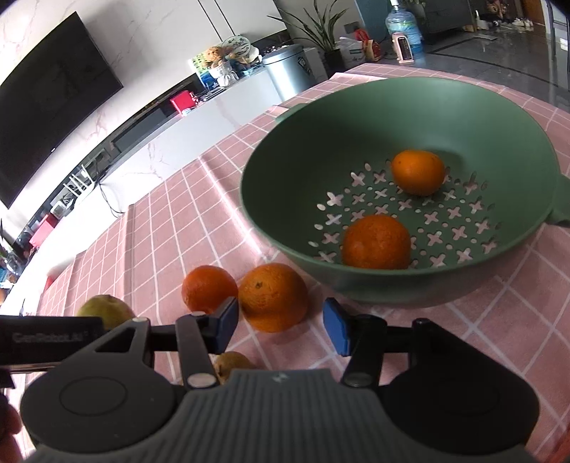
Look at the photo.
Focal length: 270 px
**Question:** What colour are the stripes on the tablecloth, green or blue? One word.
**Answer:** Neither.

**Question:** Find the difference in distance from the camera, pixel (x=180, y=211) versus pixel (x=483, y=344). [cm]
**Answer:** about 23.5 cm

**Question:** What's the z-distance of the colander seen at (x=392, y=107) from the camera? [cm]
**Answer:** about 19.4 cm

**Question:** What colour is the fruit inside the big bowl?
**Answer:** The fruit inside the bowl is orange.

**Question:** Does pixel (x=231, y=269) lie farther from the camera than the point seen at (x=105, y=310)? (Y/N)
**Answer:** Y

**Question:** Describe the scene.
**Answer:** A green colander holding two orange fruits sits on a table with a pink checked cloth, with more round fruit or vegetables beside it. Dark gripper parts fill the bottom of the view. Behind the table are a large dark screen, a long white surface with assorted items, and a potted plant.

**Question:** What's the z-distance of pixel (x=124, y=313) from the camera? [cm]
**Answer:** about 15.6 cm

